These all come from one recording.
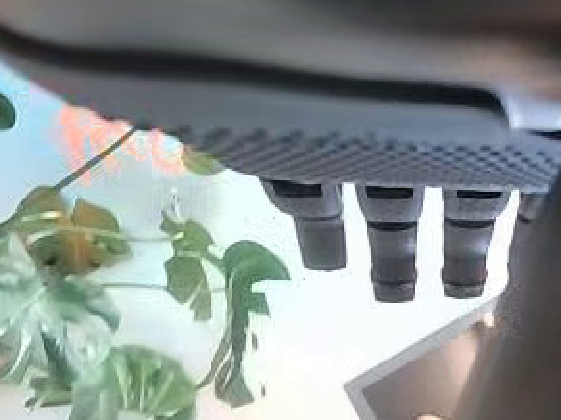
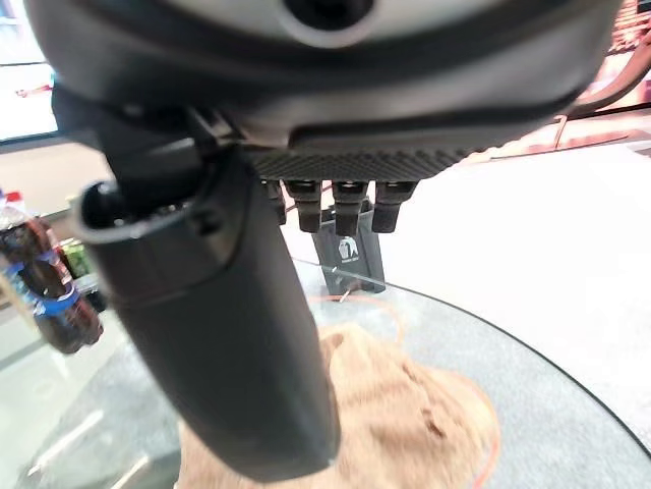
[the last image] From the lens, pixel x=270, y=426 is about 8.3 cm away.
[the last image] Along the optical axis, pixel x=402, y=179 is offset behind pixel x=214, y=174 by 2.8 cm.
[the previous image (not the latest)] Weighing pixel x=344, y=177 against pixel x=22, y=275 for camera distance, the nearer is pixel x=344, y=177.
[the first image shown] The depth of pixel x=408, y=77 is 6.3 cm.
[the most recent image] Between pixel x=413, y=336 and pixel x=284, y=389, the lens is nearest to pixel x=284, y=389.
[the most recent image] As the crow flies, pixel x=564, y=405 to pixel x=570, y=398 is 0.8 cm.
